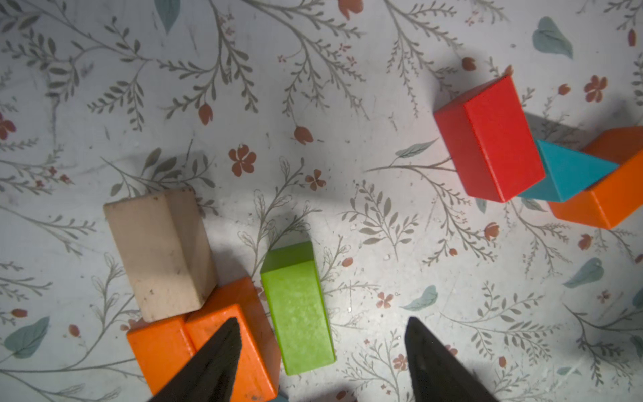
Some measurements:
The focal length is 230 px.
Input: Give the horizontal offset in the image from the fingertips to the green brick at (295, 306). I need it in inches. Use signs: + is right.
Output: -0.5
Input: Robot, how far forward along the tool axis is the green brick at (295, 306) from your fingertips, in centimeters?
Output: 2.2
